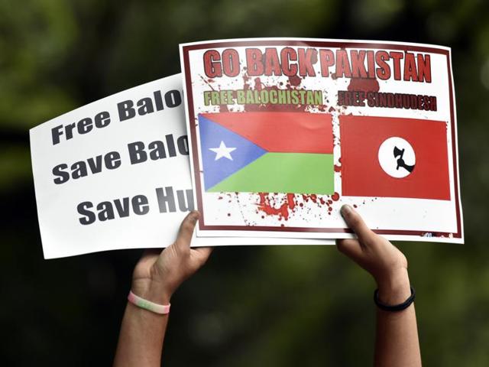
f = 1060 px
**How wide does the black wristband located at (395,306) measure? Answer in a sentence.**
It measures about 0.06 m.

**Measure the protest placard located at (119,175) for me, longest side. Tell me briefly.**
0.45 m or so.

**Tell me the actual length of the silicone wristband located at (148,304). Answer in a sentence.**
That's around 0.06 m.

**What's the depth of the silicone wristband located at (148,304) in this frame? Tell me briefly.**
Somewhere near 1.50 m.

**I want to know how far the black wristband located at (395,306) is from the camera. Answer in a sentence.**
It's about 1.53 m away.

